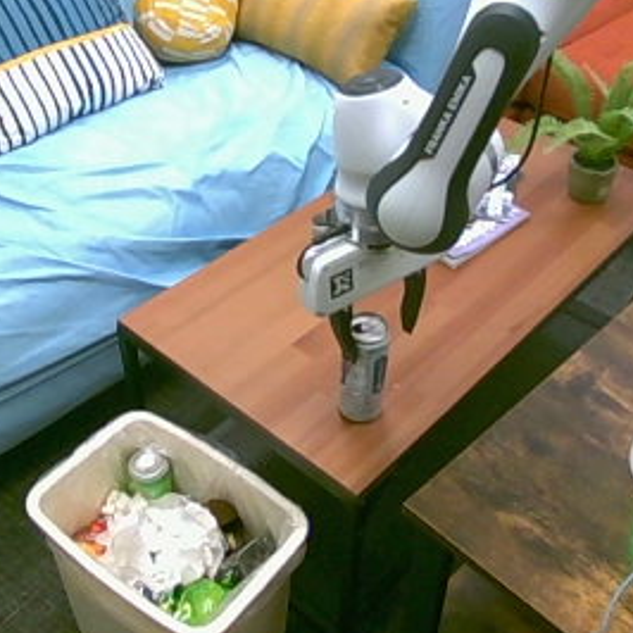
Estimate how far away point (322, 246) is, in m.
1.014
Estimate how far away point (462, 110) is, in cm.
81.5
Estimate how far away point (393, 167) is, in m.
0.869
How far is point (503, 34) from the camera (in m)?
0.778
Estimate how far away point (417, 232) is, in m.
0.870
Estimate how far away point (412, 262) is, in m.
1.091
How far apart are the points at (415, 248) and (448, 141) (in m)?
0.113
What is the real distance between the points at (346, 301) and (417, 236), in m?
0.201
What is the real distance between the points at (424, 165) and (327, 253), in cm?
20.8
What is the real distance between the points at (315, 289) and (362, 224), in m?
0.086
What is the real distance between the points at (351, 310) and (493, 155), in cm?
25.4
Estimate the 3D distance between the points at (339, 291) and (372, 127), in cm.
19.7
